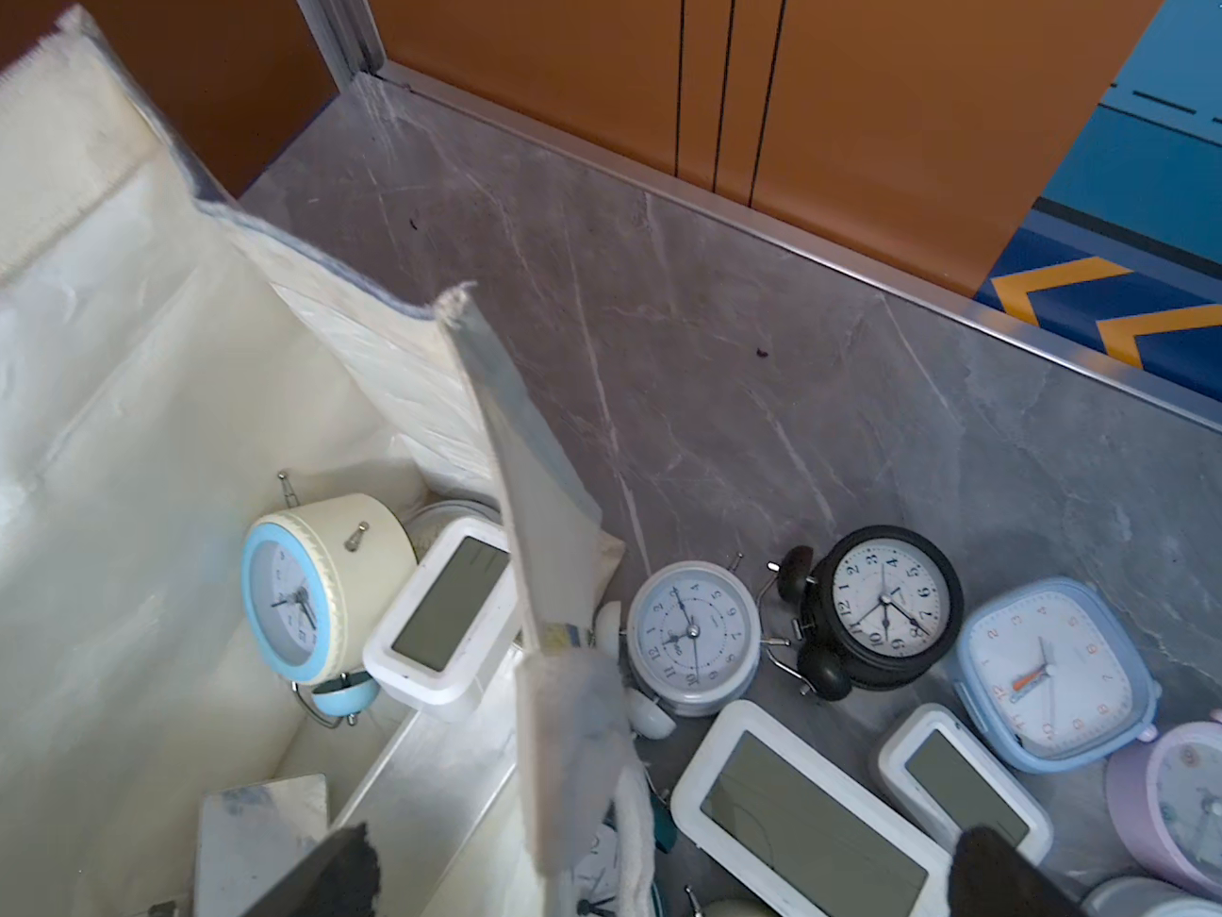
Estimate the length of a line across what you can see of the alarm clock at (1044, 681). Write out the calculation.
Actual size ≈ 9.7 cm
Opposite edges: (975, 723), (1125, 632)
Size in the image = √((1125 - 975)² + (723 - 632)²) = 175 px
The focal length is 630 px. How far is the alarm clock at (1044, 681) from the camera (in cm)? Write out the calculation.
Depth = focal length · actual size / size in the image = 630 · 9.7 / 175 = 34.9 cm
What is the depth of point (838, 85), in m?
0.459
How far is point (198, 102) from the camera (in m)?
0.523
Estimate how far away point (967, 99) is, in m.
0.427
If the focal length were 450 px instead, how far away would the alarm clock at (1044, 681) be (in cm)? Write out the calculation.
Depth = focal length · actual size / size in the image = 450 · 9.7 / 175 = 24.9 cm
